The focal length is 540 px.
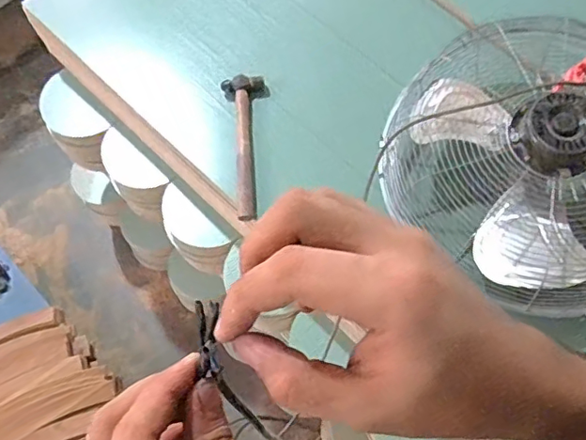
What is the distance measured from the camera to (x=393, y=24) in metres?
1.143

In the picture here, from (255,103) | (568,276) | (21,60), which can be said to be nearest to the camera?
(568,276)

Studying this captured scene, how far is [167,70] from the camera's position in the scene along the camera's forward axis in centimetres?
123.5

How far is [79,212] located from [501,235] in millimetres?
1372

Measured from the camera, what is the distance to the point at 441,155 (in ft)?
3.033

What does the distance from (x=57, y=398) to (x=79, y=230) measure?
0.622 m

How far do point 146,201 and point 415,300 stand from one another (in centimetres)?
105.2

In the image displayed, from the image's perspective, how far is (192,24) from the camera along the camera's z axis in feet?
3.982

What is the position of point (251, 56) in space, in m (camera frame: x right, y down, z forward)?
(-0.077, -0.302, 1.114)

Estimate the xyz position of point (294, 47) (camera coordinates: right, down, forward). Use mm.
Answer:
(6, -312, 1088)

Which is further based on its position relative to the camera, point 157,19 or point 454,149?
point 157,19

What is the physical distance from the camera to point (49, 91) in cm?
123.1

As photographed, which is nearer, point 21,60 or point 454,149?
point 454,149

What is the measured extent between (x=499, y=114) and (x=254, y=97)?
0.424 m

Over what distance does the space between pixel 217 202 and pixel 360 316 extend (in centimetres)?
81.6

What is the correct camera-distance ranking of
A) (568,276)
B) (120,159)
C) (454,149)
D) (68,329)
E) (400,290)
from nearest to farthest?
(400,290)
(568,276)
(454,149)
(120,159)
(68,329)

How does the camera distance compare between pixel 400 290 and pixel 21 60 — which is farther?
pixel 21 60

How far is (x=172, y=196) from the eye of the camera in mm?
1119

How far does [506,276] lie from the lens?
0.815 m

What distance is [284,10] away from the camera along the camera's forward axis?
1156mm

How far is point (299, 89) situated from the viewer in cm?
106.9

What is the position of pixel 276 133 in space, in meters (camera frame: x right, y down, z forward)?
(-0.027, -0.147, 1.011)

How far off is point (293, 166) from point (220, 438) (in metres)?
0.762
